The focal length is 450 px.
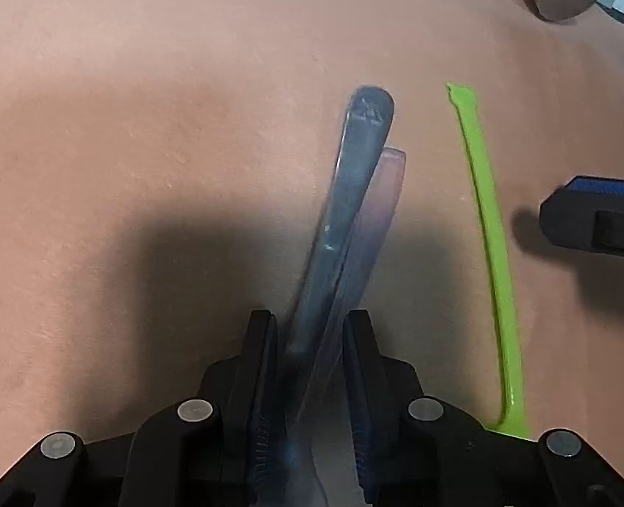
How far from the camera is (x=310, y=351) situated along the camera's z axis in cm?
13.1

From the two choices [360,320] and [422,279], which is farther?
[422,279]

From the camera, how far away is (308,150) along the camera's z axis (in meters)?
0.150

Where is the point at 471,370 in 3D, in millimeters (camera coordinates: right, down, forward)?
(55, 42, 147)

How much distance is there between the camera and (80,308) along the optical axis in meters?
0.118

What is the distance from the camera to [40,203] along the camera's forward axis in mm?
121

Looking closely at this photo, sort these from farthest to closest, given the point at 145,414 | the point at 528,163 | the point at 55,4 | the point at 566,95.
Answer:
the point at 566,95
the point at 528,163
the point at 55,4
the point at 145,414

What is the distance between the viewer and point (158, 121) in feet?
0.451

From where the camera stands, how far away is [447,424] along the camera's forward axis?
0.077 meters

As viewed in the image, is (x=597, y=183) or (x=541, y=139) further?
(x=541, y=139)

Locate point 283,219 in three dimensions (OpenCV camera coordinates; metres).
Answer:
(-0.009, -0.011, 0.141)

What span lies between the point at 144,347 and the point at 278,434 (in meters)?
0.045

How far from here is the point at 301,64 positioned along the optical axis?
0.158 m

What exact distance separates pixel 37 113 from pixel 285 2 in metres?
0.107

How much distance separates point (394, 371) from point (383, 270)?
55 millimetres

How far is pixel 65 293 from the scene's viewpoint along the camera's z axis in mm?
118

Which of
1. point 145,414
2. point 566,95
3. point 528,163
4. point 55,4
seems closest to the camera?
point 145,414

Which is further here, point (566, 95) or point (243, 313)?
point (566, 95)

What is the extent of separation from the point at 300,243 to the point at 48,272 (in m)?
0.078

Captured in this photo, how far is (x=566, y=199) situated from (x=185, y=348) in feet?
0.412

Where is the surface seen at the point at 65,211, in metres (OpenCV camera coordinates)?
(-0.075, -0.011, 0.123)

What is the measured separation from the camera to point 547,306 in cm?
16.4

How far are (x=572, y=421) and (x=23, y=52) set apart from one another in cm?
25.8
